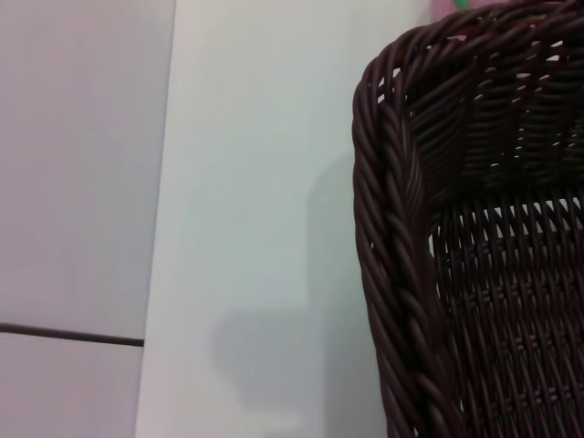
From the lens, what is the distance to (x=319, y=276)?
0.34 meters

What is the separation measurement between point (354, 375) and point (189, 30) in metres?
0.25

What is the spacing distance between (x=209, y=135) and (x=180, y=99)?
0.098 feet

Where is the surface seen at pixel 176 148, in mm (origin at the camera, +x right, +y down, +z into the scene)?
(-71, -47, 361)

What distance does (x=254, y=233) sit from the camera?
13.79 inches

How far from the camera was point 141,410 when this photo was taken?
327 mm

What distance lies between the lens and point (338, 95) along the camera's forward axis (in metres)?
0.38

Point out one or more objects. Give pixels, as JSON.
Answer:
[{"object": "basket", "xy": [411, 275]}, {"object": "peach", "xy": [452, 8]}]

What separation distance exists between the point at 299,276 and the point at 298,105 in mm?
116

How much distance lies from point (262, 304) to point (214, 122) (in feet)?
0.41

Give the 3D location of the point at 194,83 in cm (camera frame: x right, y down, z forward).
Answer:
(-6.0, -9.1, 36.9)

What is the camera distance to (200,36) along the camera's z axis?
1.221 feet

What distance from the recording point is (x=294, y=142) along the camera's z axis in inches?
14.40

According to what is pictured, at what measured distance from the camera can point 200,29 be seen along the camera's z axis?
0.37 m

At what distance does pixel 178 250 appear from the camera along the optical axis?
13.56 inches
